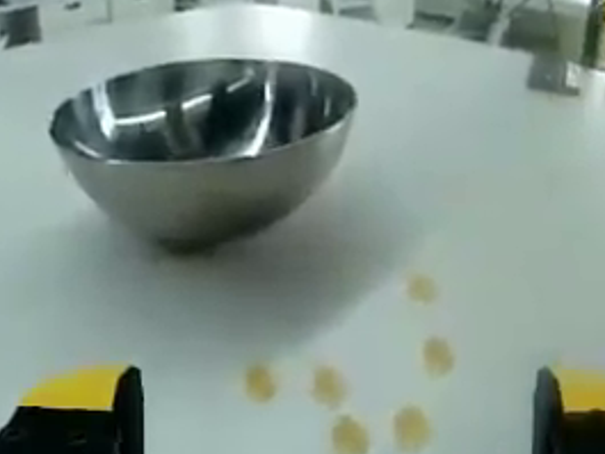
Which one's further back, the spot at pixel [409, 263] or the spot at pixel [83, 384]?
Answer: the spot at pixel [409, 263]
Which lies at a shorter distance from the camera: the spot at pixel [23, 293] or the shiny round stainless steel bowl at pixel [202, 144]?
Answer: the spot at pixel [23, 293]
Where along the depth axis is the spot at pixel [227, 293], counting from the camera?
Answer: approx. 27.8 cm
Which of the spot at pixel [288, 185] and the spot at pixel [597, 224] is at the greater distance from the camera?
Answer: the spot at pixel [597, 224]
Camera distance of the spot at pixel [546, 338]?
Answer: approx. 23.3 cm
Between the shiny round stainless steel bowl at pixel [202, 144] and the spot at pixel [409, 263], how far is it?
Answer: approx. 17.0 cm
How long would a straight line from the spot at pixel [546, 338] to the spot at pixel [23, 293] be?
Answer: approx. 30.6 cm
